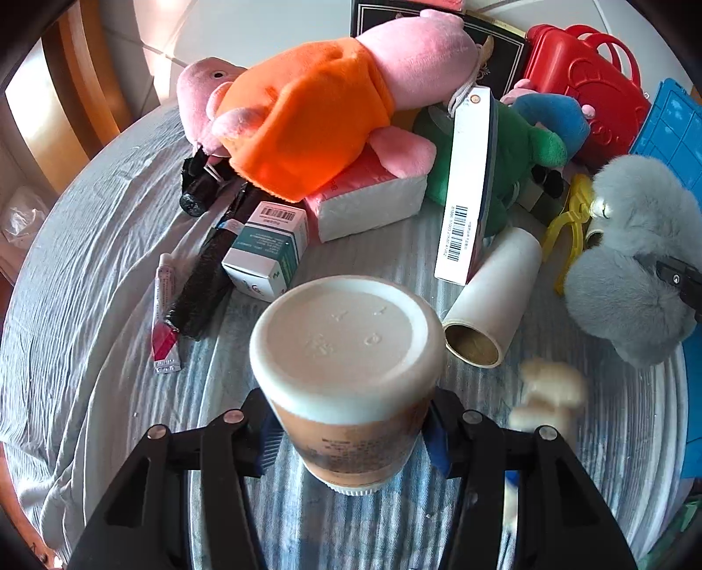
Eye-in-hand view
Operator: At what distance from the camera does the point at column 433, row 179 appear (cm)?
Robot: 19.4
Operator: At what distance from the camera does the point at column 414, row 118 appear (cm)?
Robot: 15.9
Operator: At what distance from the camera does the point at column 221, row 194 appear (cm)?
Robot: 22.4
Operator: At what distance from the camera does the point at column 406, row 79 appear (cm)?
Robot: 11.1
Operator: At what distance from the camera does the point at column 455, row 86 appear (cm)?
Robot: 11.4
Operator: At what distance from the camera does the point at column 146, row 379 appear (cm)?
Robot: 15.2
